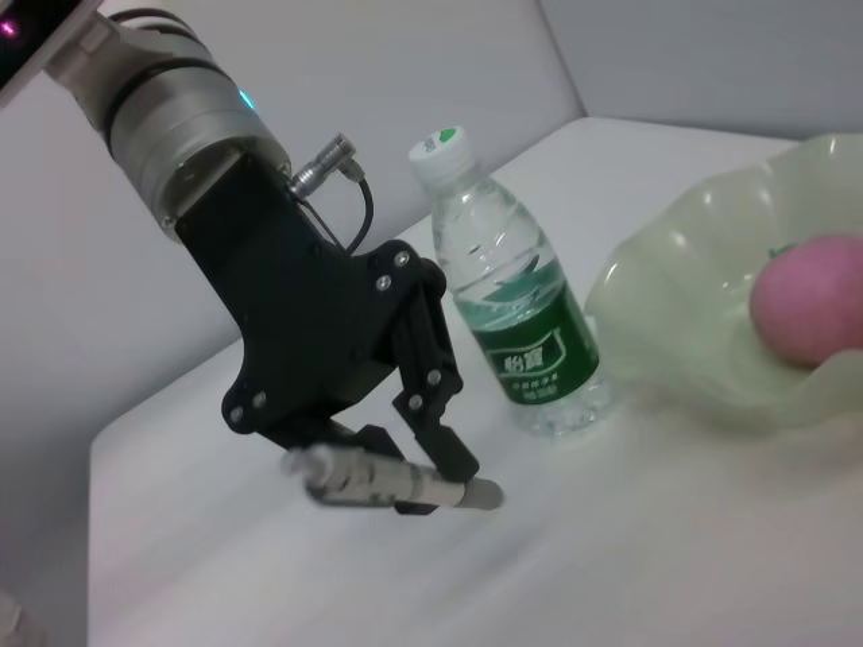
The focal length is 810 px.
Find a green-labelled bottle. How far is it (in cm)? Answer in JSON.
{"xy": [515, 313], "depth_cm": 41.4}
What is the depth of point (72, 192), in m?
0.730
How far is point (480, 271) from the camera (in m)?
0.409
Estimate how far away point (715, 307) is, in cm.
47.6
